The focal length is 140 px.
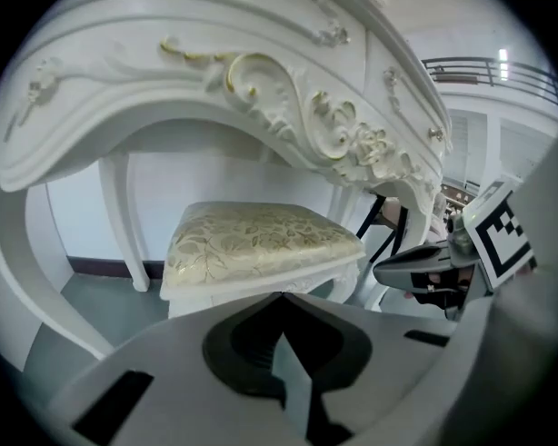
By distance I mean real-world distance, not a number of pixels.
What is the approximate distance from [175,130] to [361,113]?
0.504 m

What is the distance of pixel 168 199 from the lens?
43.2 centimetres

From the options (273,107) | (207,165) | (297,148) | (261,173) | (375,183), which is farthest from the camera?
(261,173)

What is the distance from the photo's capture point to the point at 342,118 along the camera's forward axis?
0.301ft

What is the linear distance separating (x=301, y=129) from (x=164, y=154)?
1.684 feet

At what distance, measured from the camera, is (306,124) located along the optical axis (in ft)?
0.276

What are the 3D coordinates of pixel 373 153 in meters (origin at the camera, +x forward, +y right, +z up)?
(0.116, 0.095, 0.071)

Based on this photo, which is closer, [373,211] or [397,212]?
[397,212]

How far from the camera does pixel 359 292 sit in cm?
75.8

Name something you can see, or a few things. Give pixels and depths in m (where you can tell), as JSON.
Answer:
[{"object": "carved white dressing table", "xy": [292, 104], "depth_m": 0.074}, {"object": "white stool", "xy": [256, 243]}]

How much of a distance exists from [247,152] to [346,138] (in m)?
0.431

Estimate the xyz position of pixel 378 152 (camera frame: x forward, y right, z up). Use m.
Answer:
(0.120, 0.107, 0.078)

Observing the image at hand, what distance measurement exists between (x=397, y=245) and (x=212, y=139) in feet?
2.600

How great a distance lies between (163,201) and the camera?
42.6 cm

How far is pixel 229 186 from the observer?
1.639 feet

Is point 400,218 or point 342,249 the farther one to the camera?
point 400,218

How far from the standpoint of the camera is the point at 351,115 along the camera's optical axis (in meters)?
0.093

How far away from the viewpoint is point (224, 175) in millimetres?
475
